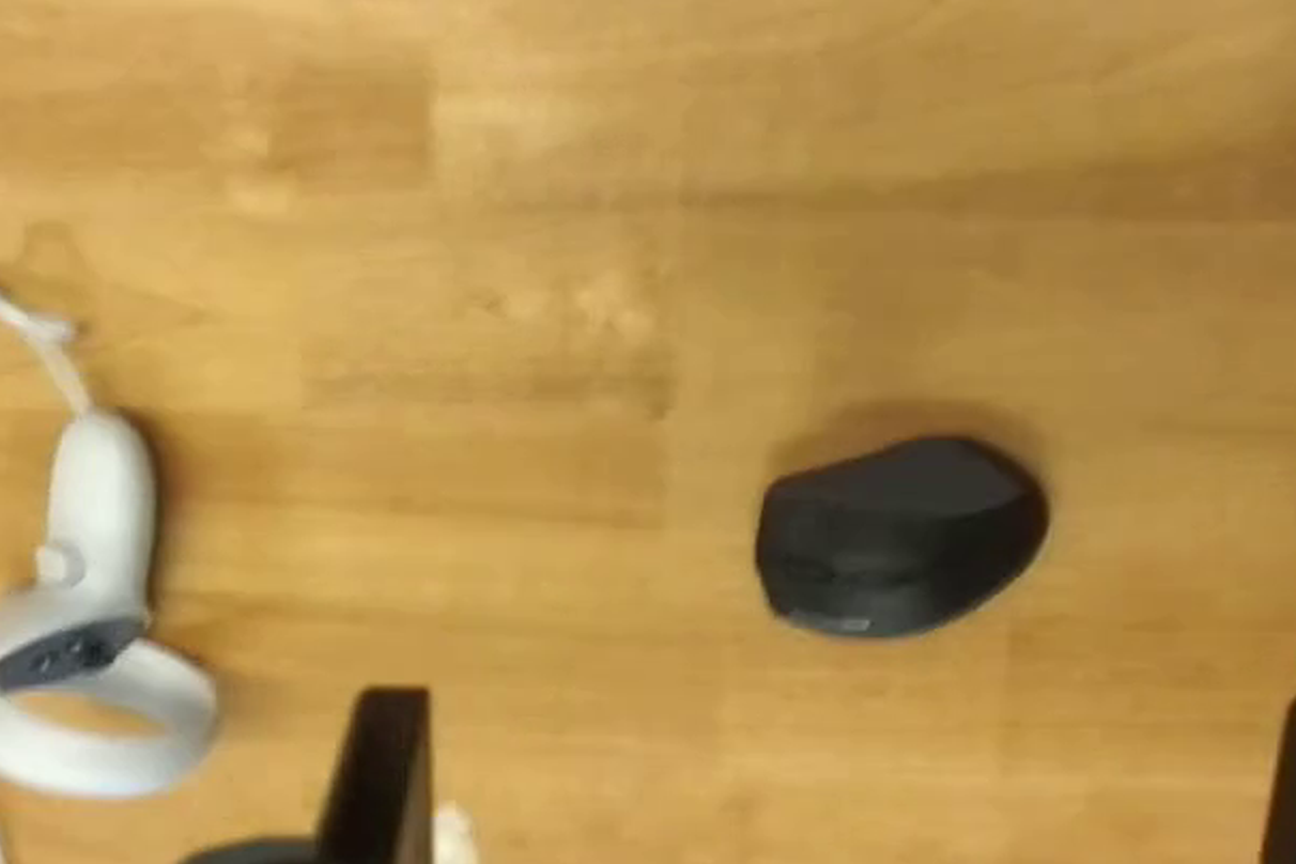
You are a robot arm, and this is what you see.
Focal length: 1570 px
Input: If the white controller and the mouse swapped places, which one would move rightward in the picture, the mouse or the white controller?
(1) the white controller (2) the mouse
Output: 1
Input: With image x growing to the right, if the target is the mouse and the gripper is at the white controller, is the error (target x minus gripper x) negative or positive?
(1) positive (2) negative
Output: 1
